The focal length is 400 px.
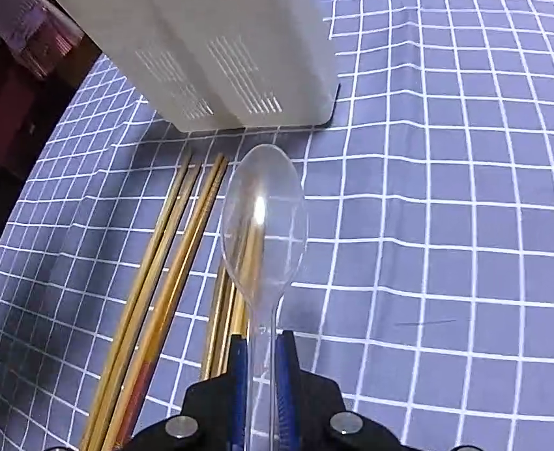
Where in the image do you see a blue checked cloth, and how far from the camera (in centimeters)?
(487, 226), 19.5 centimeters

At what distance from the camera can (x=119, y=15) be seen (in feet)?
0.667

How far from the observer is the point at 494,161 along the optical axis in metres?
0.210

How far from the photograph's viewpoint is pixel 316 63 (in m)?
0.229

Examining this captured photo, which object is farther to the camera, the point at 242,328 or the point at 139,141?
the point at 139,141

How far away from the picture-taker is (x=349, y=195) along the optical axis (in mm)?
233

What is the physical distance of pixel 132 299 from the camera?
9.86 inches

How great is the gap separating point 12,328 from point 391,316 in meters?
0.313

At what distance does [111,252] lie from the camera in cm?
28.5

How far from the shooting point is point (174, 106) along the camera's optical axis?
285mm

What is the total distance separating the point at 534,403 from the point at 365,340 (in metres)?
0.093

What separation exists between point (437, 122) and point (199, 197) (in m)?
0.169

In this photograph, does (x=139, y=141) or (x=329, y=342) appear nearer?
(x=329, y=342)

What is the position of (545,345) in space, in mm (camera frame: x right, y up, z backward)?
(130, -55, -155)

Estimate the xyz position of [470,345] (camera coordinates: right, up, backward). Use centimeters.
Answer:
(9.3, -5.6, -17.0)

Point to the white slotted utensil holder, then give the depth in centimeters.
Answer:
[219, 36], 20.8 centimeters

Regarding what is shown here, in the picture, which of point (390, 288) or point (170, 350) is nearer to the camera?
point (390, 288)

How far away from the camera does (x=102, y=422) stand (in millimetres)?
215

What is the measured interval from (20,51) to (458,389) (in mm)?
1441

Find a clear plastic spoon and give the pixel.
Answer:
(263, 226)
